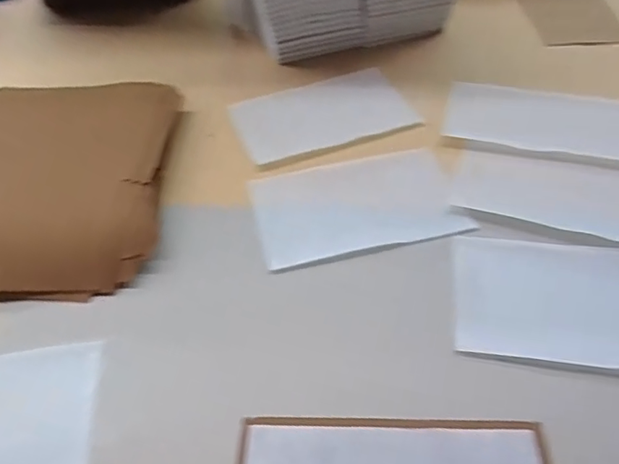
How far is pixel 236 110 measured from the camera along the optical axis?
55.8 cm

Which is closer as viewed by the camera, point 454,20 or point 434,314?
point 434,314

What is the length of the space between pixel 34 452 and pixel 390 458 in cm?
22.6

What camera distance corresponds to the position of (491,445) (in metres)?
0.333

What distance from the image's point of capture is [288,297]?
0.435 metres

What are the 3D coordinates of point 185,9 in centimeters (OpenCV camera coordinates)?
(-17.1, -30.7, 73.3)

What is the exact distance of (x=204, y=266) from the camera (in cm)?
43.5

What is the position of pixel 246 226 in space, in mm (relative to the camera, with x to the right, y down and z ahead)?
(-54, -5, 459)

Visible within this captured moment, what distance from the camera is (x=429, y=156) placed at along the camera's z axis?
1.687 ft

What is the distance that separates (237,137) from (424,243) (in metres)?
0.213

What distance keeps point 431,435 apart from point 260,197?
0.809 ft

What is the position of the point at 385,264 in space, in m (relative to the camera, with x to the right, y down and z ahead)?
(0.063, 0.027, 0.442)

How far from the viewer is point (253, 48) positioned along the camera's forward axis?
26.02 inches

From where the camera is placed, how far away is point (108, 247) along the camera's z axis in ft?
1.381

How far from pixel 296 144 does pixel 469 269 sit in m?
0.212

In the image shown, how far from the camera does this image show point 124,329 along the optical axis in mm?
393

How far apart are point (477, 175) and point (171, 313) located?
293mm

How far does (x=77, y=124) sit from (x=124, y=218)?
0.373ft

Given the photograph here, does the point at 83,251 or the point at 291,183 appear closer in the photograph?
the point at 83,251

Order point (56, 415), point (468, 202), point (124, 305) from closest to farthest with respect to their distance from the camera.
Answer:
point (56, 415), point (124, 305), point (468, 202)

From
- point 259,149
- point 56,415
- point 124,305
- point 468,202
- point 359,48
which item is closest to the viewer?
point 56,415

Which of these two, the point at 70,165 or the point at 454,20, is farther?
the point at 454,20

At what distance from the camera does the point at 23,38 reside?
67.2 cm
